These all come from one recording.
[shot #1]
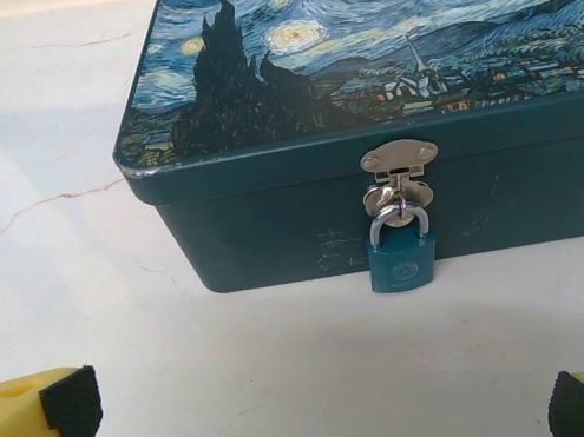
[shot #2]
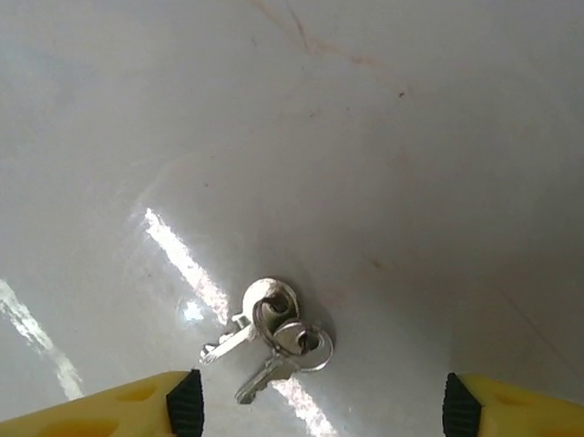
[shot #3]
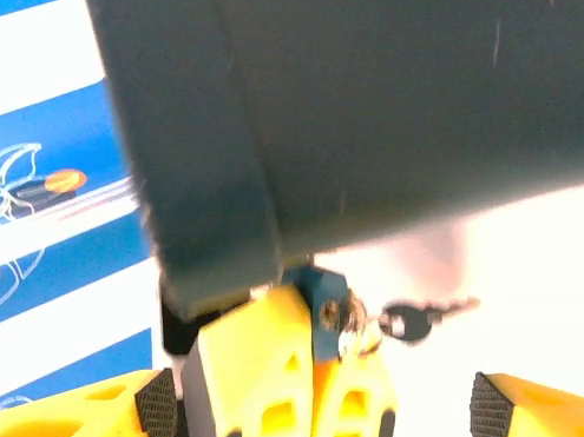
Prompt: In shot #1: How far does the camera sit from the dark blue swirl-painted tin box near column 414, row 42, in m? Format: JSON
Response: {"result_m": 0.152}

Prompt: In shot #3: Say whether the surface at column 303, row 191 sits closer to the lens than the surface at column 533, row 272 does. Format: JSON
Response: {"result": true}

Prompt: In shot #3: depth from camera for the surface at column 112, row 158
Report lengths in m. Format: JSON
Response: {"result_m": 0.743}

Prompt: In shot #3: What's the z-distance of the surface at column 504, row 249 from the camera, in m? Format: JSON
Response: {"result_m": 0.149}

